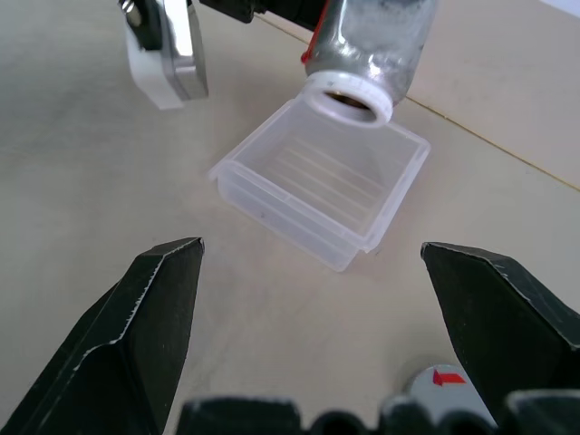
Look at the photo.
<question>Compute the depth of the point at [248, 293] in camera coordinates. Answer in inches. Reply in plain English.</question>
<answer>The camera is separated from the point at [248, 293] by 7.9 inches.</answer>
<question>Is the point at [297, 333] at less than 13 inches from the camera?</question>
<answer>yes</answer>
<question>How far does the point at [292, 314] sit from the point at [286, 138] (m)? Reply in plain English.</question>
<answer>The distance of the point at [286, 138] from the point at [292, 314] is about 0.137 metres.</answer>
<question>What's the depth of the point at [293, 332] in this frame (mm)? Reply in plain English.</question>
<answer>The distance between the lens and the point at [293, 332] is 193 millimetres.</answer>
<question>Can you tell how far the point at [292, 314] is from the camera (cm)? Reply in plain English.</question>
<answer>Relative to the camera, the point at [292, 314] sits at a depth of 19.9 centimetres.</answer>
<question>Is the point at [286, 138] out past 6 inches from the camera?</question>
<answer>yes</answer>
